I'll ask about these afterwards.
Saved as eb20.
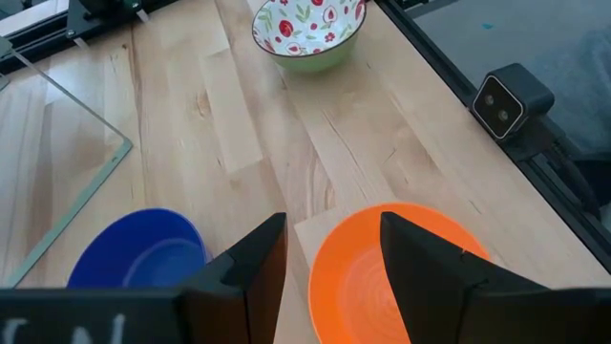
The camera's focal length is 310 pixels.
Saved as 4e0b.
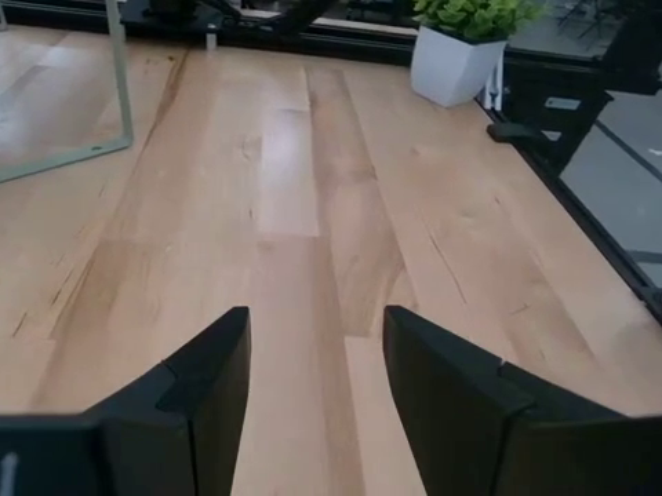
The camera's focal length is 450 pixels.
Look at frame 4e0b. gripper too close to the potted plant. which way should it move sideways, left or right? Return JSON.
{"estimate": "left"}
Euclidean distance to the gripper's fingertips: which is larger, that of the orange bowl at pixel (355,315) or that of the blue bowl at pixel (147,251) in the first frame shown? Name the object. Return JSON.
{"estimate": "blue bowl"}
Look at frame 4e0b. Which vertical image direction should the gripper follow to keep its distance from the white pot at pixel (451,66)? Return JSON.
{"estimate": "down"}
